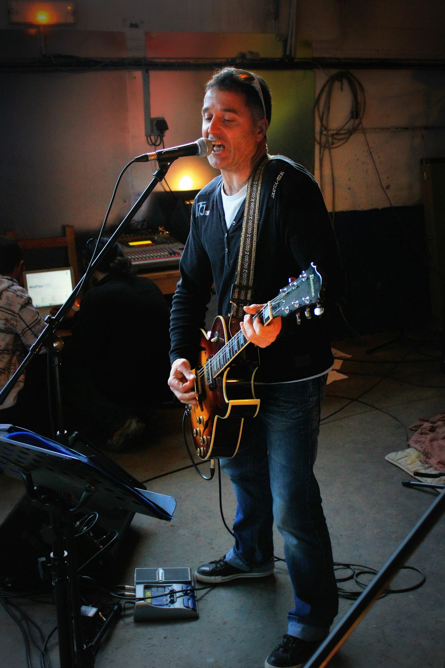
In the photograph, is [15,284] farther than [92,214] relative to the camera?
No

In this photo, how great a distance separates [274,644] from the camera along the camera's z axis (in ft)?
6.87

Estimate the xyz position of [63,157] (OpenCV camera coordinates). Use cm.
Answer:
(-116, -129, 442)

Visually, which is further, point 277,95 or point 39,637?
point 277,95

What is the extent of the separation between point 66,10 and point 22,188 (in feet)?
4.07

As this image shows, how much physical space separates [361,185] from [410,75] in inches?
40.7

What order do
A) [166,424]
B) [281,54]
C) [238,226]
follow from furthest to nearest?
1. [281,54]
2. [166,424]
3. [238,226]

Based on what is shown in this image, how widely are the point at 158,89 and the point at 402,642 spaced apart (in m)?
3.96

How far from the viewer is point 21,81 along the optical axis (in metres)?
4.21

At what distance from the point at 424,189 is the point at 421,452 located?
2.88 metres

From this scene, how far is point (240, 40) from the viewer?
4680 mm

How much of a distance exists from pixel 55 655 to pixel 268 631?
74 cm

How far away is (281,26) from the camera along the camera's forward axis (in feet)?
15.6

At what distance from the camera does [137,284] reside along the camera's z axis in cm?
361

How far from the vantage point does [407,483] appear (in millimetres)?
3037

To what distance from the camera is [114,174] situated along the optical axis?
4551mm

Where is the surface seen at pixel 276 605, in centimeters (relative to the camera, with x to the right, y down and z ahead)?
(20, 102, 227)

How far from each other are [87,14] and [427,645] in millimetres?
4264

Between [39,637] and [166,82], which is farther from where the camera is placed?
[166,82]

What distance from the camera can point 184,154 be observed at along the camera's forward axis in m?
1.75

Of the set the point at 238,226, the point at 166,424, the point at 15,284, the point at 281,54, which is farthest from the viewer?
the point at 281,54

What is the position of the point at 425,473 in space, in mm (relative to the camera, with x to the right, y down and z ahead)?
(1043, 714, 3102)

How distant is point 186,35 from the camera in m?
4.51
